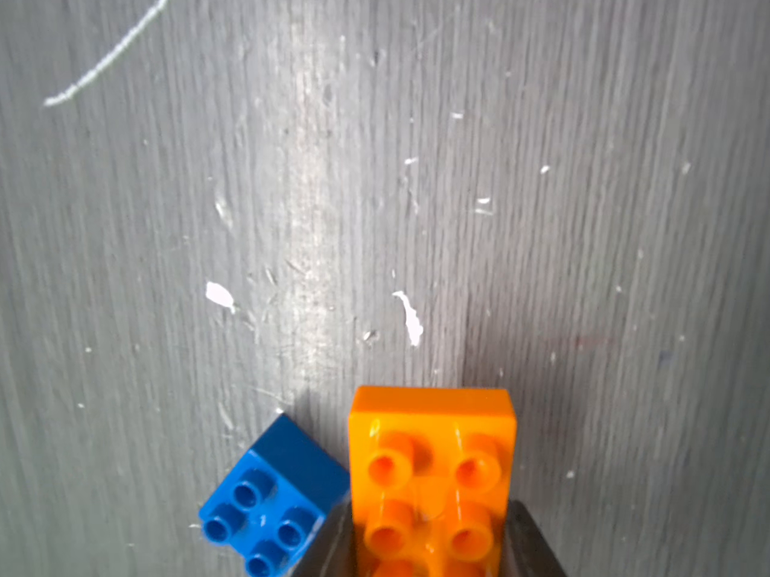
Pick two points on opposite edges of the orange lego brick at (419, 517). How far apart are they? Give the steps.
Physical span ≈ 3.0 cm
Edge pixels: (353, 517), (504, 517)
Apparent span = 504 - 353 = 151 px
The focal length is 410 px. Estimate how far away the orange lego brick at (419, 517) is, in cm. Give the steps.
Depth = focal length * physical span / apparent span = 410 * 3.0 / 151 = 8.1 cm
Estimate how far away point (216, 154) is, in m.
0.117
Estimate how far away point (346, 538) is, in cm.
8.1
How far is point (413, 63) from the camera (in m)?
0.104
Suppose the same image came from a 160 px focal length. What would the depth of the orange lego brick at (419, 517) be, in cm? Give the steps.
Depth = focal length * physical span / apparent span = 160 * 3.0 / 151 = 3.2 cm
